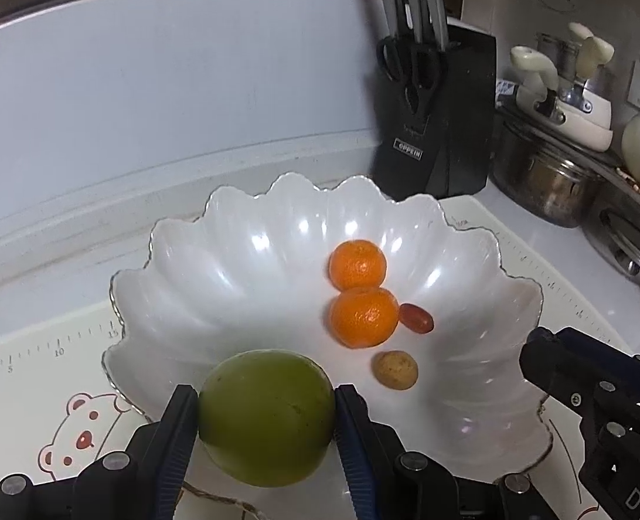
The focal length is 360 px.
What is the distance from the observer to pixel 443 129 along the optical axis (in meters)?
0.369

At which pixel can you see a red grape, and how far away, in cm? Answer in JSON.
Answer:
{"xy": [418, 317], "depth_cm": 26.5}

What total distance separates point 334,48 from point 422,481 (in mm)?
421

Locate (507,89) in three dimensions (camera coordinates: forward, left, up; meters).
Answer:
(0.490, -0.317, 0.285)

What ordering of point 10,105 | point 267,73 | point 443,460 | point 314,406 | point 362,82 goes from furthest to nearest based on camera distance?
point 362,82 > point 267,73 > point 10,105 > point 443,460 > point 314,406

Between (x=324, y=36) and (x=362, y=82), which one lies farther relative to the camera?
(x=362, y=82)

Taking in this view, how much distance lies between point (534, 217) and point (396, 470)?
54.5cm

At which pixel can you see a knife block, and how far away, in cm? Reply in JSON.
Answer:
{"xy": [440, 120], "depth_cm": 36.8}

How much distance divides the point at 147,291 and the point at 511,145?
53.9 cm

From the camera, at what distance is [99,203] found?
30.8 centimetres

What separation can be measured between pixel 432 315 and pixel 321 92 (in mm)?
281

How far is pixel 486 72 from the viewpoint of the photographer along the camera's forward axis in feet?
1.146

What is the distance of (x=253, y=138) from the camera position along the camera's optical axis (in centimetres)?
38.5

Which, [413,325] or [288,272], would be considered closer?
[413,325]

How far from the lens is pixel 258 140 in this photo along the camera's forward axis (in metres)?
0.390

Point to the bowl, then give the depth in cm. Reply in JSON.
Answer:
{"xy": [209, 278], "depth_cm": 26.5}

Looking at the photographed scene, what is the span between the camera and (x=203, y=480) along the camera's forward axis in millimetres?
121

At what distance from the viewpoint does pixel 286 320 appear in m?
0.266

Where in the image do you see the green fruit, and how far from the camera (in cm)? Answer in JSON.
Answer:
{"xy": [265, 418], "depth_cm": 9.3}

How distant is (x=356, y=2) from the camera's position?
0.342 m

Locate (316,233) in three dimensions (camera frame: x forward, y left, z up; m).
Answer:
(0.313, 0.003, 0.023)

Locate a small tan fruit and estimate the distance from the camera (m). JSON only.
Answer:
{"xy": [394, 369], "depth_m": 0.215}
